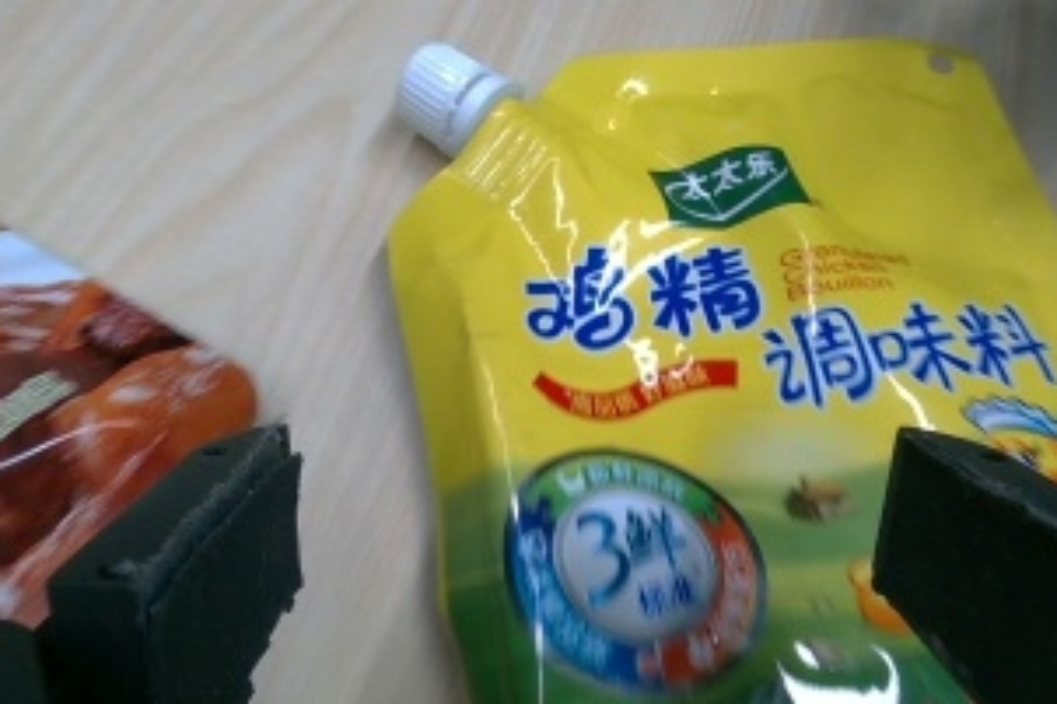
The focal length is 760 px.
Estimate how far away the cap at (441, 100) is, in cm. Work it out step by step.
Real size ≈ 2.0 cm
Opposite edges: (413, 129), (477, 65)
Size in the image = √((477 − 413)² + (129 − 65)²) = 91 px
Distance = focal length × real size / size in the image = 760 × 2.0 / 91 = 16.7 cm
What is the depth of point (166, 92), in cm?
18.1
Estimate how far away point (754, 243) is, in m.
0.154
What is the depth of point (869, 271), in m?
0.151
